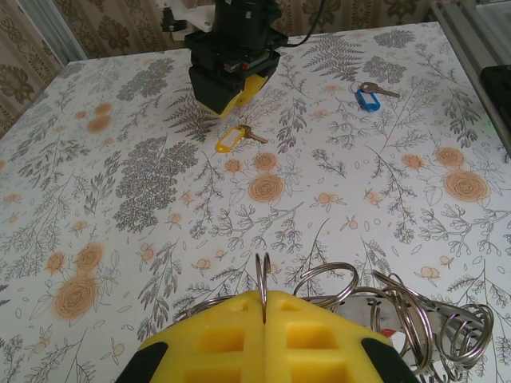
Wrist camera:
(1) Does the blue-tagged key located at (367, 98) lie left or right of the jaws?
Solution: For the blue-tagged key located at (367, 98), it's right.
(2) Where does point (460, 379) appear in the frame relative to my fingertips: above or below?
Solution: In the frame, point (460, 379) is below the fingertips.
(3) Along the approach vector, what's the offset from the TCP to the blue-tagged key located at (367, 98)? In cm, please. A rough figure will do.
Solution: Around 36 cm forward.
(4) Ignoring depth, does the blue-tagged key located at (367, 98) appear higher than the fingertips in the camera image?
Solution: Yes.
